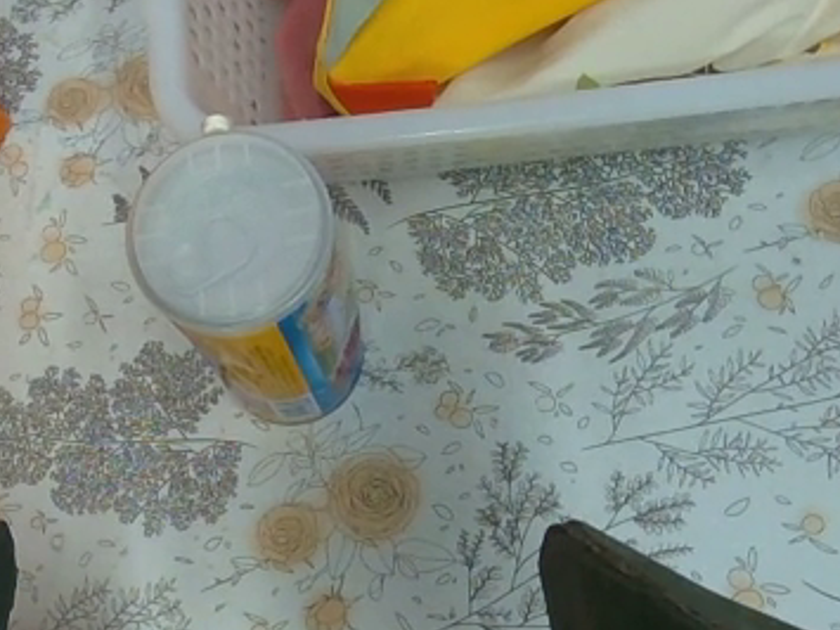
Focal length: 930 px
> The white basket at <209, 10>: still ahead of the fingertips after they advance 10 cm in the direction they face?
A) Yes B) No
A
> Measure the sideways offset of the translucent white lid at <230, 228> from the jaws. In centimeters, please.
Left 1.6 cm
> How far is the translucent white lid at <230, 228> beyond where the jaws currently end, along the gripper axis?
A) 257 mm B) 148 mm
B
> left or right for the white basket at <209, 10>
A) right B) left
B
